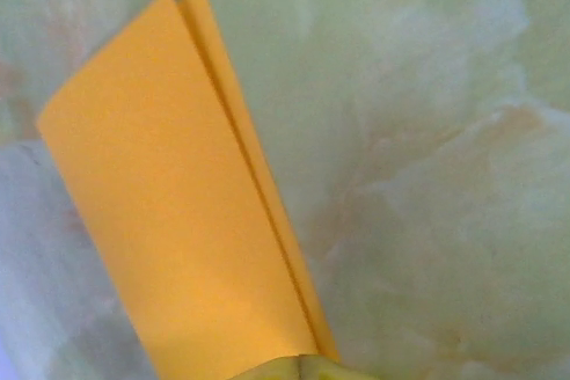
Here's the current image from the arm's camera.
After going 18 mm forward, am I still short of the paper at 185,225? yes
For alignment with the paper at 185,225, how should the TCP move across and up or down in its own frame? left by 30 mm, then up by 16 mm
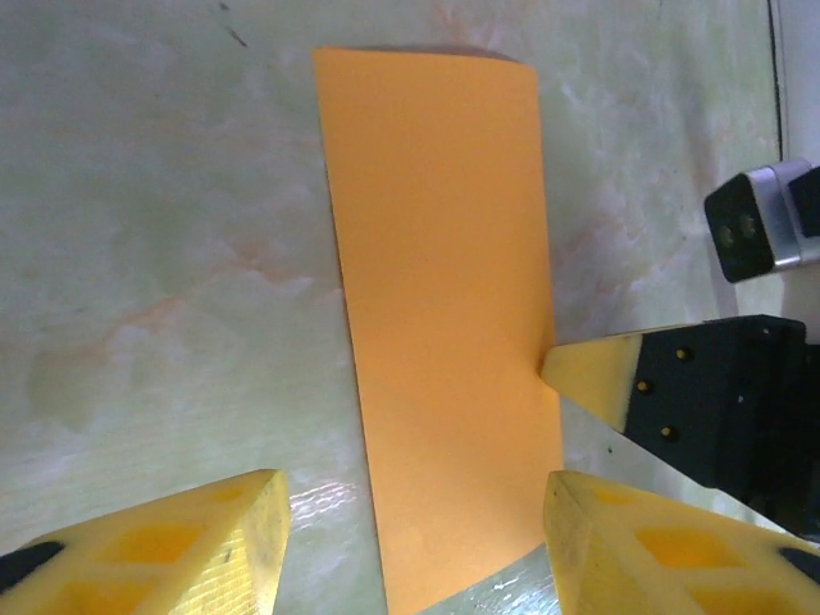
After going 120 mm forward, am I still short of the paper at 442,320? no
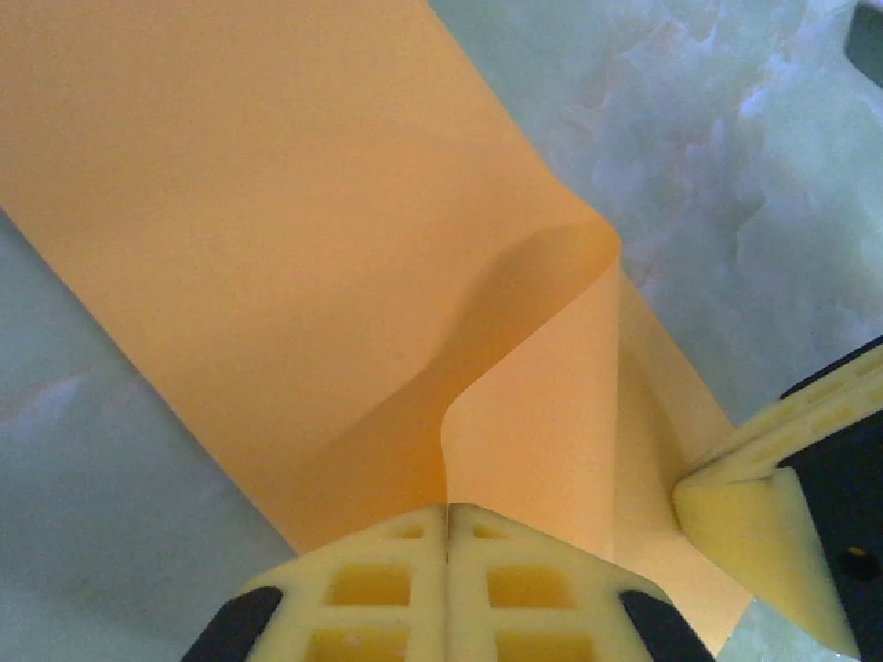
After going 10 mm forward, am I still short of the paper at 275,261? yes
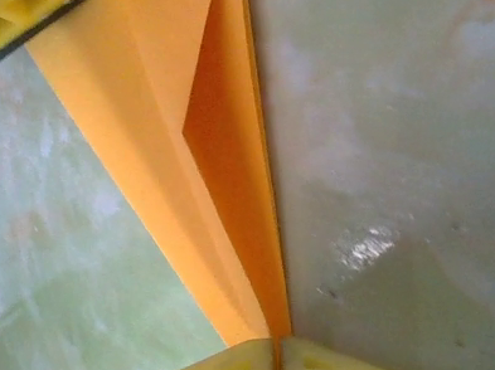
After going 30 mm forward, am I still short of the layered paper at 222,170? no
